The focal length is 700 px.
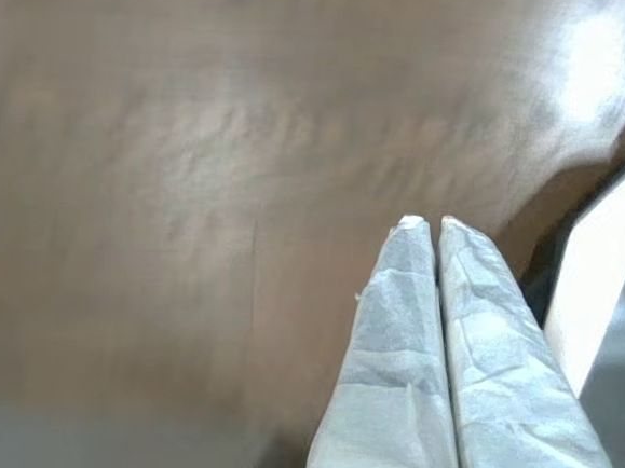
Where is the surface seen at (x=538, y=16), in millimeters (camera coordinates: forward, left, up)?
(807, -261, 250)

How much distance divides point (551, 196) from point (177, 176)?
454mm

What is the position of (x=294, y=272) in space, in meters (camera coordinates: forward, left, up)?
(0.873, 0.021, -0.048)

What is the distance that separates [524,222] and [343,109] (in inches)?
10.02

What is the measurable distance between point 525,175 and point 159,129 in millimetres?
446

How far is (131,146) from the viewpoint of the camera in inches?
35.24

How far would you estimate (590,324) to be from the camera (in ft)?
1.878

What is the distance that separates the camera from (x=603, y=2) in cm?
79.5

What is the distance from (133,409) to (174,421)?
2.20 inches

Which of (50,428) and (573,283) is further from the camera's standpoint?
(50,428)

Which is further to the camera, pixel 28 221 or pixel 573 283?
pixel 28 221

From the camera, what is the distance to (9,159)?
922 mm

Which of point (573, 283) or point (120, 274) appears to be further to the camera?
point (120, 274)

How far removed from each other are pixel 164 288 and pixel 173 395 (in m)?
0.139

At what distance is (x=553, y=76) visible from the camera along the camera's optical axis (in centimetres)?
80.9

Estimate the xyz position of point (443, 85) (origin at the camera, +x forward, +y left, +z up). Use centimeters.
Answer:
(83.0, -15.5, 17.4)

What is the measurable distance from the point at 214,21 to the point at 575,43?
16.80 inches

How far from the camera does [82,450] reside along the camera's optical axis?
3.017ft

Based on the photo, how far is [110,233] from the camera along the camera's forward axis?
906mm

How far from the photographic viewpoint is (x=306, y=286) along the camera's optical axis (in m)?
0.872

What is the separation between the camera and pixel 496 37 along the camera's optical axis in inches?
32.16
